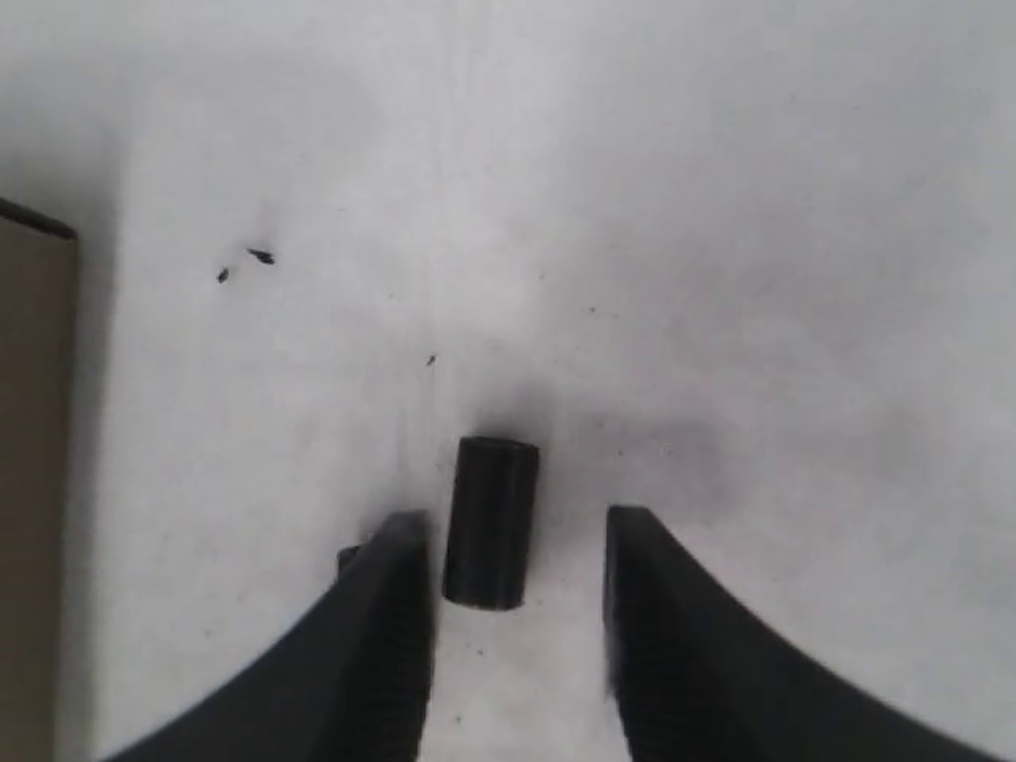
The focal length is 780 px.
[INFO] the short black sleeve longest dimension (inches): 1.4
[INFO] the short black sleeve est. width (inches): 0.7
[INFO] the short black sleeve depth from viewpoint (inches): 6.3
